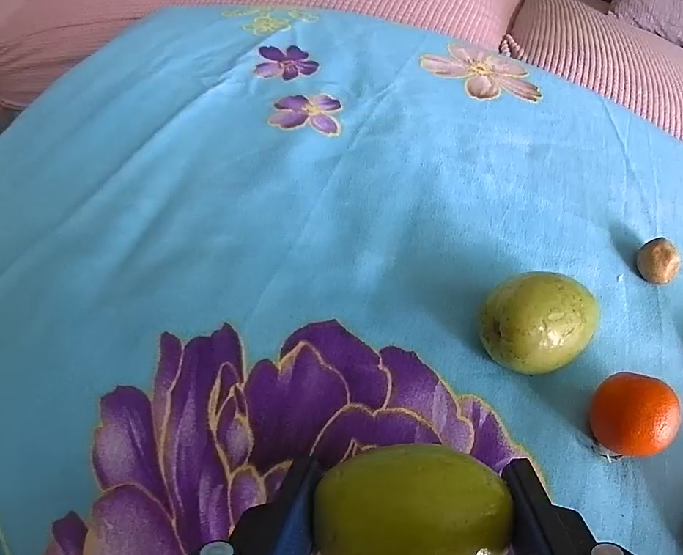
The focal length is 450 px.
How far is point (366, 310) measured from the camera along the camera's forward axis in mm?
166

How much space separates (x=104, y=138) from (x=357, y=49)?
0.176 meters

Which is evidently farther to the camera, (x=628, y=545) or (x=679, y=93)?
(x=679, y=93)

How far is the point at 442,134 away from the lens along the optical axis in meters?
0.238

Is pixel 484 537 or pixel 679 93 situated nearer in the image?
pixel 484 537

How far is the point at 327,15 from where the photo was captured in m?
0.323

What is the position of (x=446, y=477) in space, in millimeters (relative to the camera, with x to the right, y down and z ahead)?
(24, 47, 97)

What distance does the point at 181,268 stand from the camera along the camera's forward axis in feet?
0.553

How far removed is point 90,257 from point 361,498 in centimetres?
14.5

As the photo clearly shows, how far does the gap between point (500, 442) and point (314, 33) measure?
297 millimetres

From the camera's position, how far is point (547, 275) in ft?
0.498

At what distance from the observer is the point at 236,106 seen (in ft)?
0.776

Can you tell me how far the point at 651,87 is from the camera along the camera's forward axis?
0.365 meters

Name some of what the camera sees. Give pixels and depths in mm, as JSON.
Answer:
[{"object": "cloth", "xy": [253, 199], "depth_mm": 194}, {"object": "green fruit", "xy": [414, 518], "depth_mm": 90}]

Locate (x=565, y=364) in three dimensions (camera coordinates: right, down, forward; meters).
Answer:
(0.088, 0.033, 0.160)

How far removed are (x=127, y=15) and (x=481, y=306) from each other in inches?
21.06

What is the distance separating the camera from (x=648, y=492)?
12.6 centimetres

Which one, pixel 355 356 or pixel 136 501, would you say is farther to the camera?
pixel 355 356
